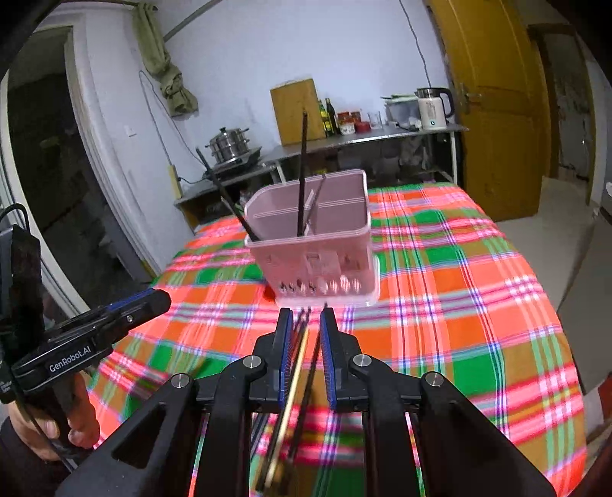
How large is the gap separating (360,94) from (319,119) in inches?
13.42

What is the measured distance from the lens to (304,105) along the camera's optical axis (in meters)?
1.32

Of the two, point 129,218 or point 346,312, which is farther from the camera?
point 129,218

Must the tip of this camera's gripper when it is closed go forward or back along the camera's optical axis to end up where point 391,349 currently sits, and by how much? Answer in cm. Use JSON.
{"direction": "forward", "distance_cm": 9.4}

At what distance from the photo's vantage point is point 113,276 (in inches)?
87.32

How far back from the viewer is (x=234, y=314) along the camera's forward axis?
1.093 ft

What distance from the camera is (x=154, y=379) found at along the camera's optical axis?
0.26 m

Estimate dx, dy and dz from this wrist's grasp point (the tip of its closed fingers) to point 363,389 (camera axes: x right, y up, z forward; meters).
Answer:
(0.018, -0.008, -0.061)

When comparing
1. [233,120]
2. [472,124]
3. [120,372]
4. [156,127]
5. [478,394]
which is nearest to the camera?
[478,394]

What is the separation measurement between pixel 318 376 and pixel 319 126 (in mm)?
1519

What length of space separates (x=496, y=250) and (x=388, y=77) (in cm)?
151.6

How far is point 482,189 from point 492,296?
4.668ft

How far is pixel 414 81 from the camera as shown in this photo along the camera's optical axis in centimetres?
113.9

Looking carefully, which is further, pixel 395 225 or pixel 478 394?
pixel 395 225

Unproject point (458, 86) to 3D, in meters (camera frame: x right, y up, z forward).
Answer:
(0.874, 0.968, 0.854)

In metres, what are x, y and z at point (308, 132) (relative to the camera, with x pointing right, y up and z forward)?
(0.027, 0.826, 1.419)

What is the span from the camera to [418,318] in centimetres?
24.0

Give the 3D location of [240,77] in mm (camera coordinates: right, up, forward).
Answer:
(-454, 1269, 1269)

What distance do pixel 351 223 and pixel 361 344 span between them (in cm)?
13.9

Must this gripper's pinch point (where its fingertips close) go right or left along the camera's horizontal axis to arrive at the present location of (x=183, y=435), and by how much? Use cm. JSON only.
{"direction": "left", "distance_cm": 3.6}

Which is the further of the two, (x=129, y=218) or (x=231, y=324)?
(x=129, y=218)

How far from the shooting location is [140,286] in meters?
1.89

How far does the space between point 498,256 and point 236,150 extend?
1.43 meters

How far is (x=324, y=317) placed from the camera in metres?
0.11

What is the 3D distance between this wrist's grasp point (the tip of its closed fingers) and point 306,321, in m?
0.17

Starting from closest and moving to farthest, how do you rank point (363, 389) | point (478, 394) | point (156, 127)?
point (363, 389)
point (478, 394)
point (156, 127)

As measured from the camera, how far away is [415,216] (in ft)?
1.31
